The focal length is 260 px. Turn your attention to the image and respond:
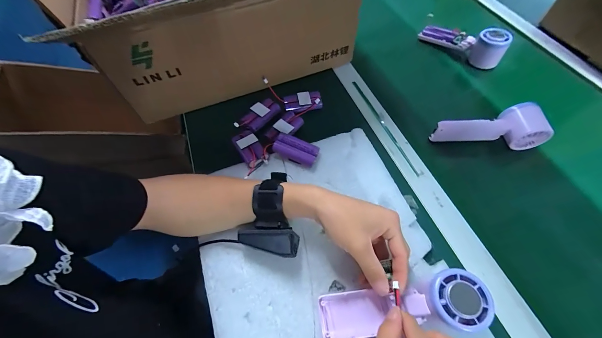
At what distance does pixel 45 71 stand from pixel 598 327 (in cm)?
142.3

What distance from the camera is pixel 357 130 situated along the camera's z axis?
420 millimetres

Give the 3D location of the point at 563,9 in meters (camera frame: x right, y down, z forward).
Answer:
(0.548, -0.334, 0.539)

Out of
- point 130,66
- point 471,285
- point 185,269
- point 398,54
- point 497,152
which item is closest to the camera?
point 471,285

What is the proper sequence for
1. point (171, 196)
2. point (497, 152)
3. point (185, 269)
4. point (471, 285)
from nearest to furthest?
point (471, 285) < point (171, 196) < point (497, 152) < point (185, 269)

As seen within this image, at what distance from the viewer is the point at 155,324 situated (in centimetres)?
28.5

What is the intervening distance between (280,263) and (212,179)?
13.4 cm

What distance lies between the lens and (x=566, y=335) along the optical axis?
600 mm

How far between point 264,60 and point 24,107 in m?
0.721

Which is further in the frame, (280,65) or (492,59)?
(492,59)

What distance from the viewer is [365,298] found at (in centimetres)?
28.1

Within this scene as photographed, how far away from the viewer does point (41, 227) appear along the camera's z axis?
185mm

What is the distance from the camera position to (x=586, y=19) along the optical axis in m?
0.514

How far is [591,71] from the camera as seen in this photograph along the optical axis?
20.39 inches

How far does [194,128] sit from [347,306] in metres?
0.362

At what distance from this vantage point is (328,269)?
1.053 ft

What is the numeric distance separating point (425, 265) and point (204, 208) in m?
0.278

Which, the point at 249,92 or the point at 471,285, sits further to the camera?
the point at 249,92

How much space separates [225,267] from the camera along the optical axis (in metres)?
0.318

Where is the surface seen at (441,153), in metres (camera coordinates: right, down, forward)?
(0.253, -0.027, 0.465)

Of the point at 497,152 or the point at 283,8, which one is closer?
the point at 283,8

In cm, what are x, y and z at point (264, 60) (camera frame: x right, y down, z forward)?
(-6.2, -18.6, 44.2)

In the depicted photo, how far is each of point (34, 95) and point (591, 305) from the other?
145.3 centimetres
